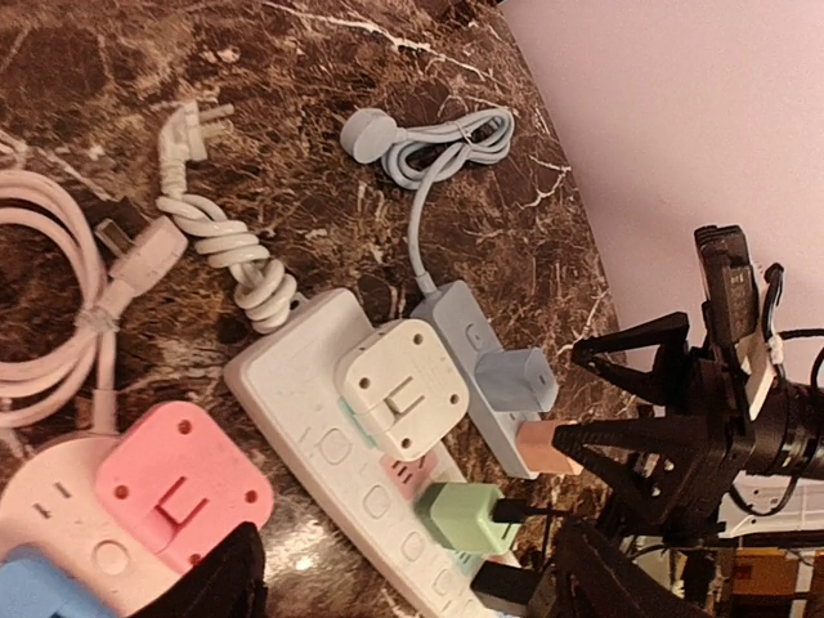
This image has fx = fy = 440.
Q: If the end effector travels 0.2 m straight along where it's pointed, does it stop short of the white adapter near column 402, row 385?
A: No.
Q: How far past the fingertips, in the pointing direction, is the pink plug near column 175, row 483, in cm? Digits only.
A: 4.1
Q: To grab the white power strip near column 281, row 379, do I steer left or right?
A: left
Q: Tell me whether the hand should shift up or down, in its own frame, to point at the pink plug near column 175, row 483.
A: down
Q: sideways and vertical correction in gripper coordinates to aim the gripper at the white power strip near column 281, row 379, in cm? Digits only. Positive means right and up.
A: [-5.8, -2.2]
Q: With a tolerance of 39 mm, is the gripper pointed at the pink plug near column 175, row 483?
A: No.
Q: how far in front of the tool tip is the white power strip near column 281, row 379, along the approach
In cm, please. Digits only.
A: 10.4
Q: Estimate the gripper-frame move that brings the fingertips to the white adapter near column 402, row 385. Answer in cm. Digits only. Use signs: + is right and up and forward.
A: [-0.2, -3.6, 12.2]
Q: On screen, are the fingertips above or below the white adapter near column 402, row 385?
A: Below.
